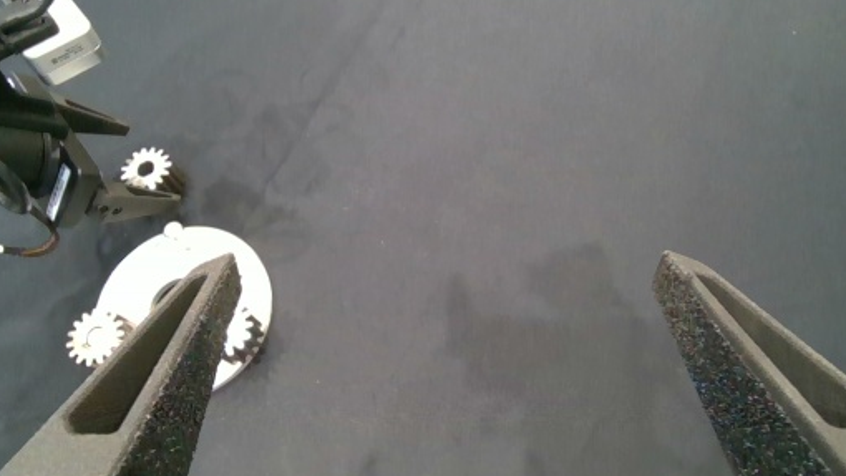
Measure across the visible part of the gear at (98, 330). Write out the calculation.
Real size: about 4.3 cm
Edge pixels: (75, 358), (113, 315)
Size in pixels = sqrt((113 - 75)^2 + (358 - 315)^2) = 57 px
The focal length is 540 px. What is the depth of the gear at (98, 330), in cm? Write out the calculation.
Depth = focal length * real size / size in pixels = 540 * 4.3 / 57 = 40.7 cm
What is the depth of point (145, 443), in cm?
7.7
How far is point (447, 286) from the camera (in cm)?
40.4
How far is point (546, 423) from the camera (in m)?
0.36
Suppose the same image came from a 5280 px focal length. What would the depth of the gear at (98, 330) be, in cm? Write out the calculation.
Depth = focal length * real size / size in pixels = 5280 * 4.3 / 57 = 398.3 cm
